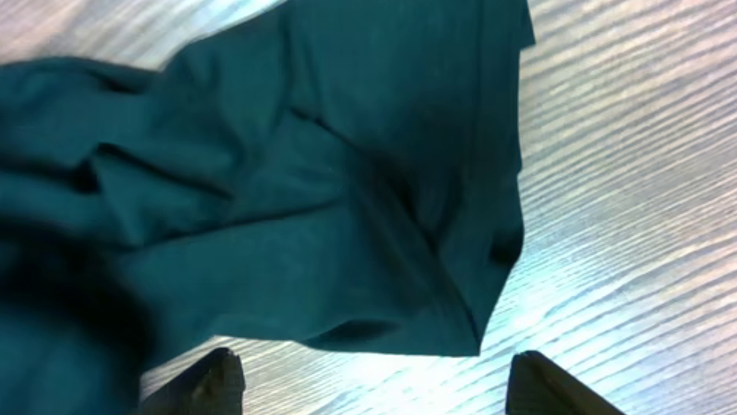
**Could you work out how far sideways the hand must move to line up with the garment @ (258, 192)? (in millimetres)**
69 millimetres to the left to line up with the garment @ (258, 192).

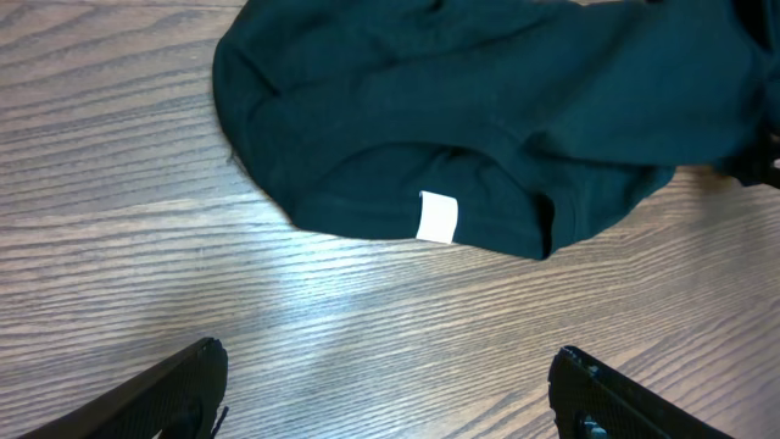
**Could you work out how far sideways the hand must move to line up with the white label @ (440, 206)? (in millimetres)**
34 millimetres to the right to line up with the white label @ (440, 206).

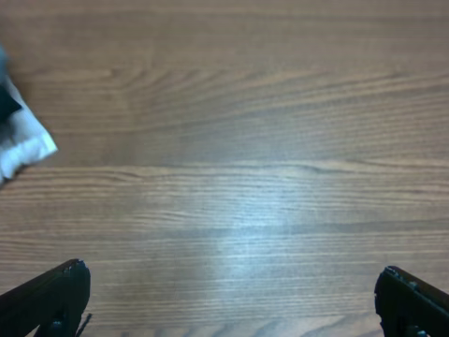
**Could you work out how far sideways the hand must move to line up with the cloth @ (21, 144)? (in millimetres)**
209 millimetres to the left to line up with the cloth @ (21, 144).

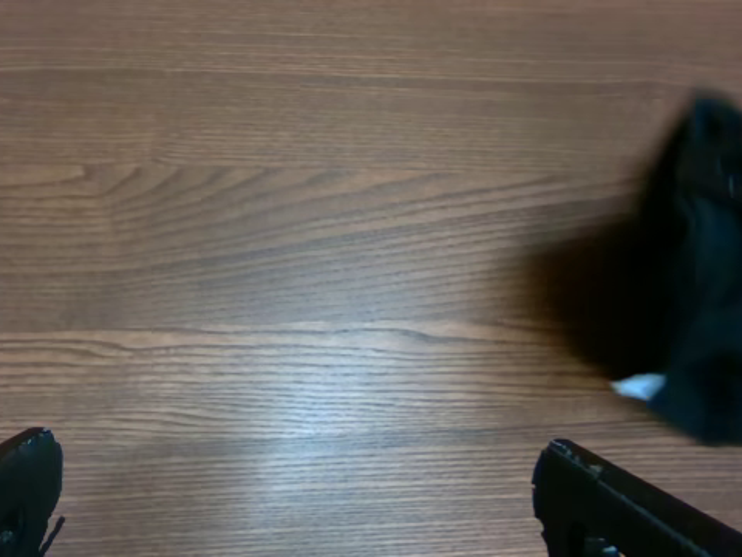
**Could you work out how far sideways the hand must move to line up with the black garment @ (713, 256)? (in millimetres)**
200 millimetres to the right to line up with the black garment @ (713, 256).

